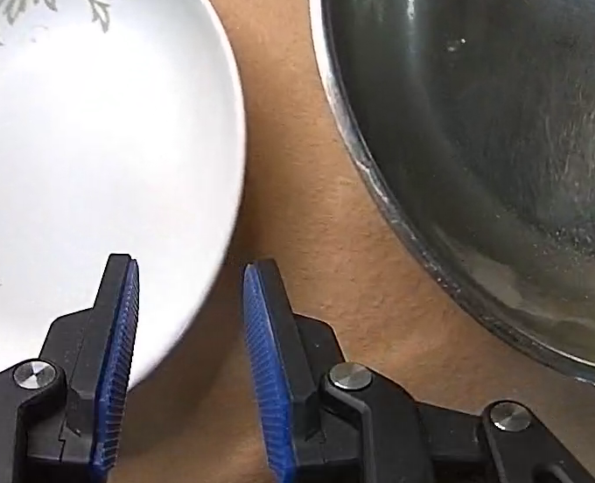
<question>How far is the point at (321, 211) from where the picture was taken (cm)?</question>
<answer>16.5 centimetres</answer>
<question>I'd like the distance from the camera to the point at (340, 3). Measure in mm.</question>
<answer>99 millimetres</answer>
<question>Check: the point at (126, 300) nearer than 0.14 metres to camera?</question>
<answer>yes</answer>
